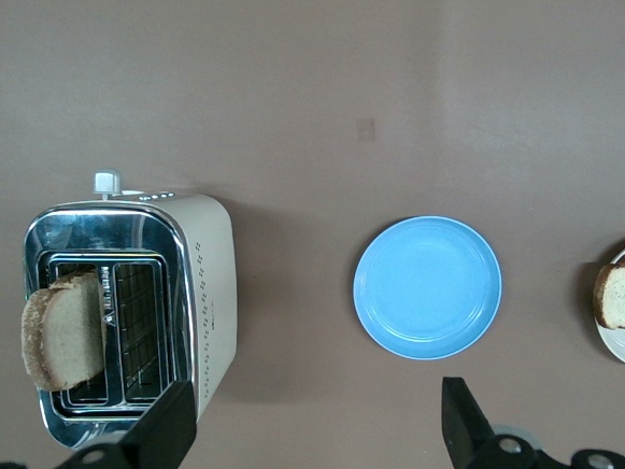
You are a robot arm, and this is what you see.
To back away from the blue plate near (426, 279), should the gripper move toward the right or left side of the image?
left

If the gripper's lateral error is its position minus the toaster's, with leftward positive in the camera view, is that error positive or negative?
negative

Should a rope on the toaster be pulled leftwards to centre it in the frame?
no

